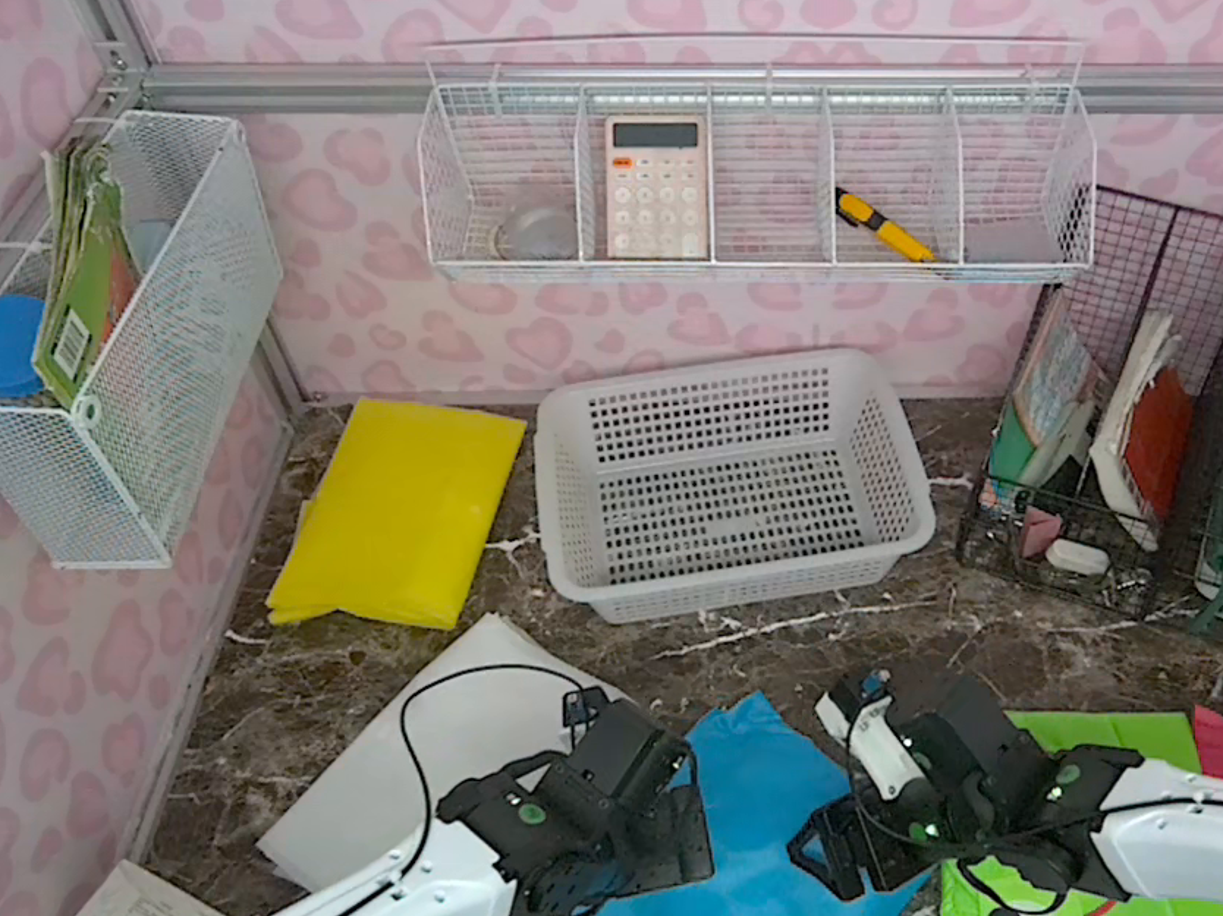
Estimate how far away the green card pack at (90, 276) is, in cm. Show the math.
Edge pixels: (81, 409), (100, 142)
Physical size: about 17.8 cm
Apparent size = sqrt((100 - 81)^2 + (409 - 142)^2) = 268 px
Focal length: about 1100 px
Distance = focal length * physical size / apparent size = 1100 * 17.8 / 268 = 73.1 cm
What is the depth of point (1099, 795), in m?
0.63
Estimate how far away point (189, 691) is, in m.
1.06
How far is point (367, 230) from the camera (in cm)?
110.5
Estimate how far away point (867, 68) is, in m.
0.98
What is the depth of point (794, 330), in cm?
121.4
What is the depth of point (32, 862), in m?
0.85
